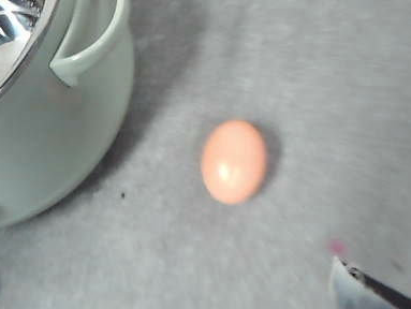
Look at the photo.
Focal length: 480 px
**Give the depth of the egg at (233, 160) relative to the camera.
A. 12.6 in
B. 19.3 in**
A

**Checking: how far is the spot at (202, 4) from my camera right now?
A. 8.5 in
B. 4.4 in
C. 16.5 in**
C

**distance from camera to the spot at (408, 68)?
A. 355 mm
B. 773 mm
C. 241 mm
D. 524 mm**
A

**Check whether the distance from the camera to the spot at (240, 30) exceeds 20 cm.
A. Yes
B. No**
A

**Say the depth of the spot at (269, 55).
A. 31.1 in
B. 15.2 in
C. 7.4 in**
B

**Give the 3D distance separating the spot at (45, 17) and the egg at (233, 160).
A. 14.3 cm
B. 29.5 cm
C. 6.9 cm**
A

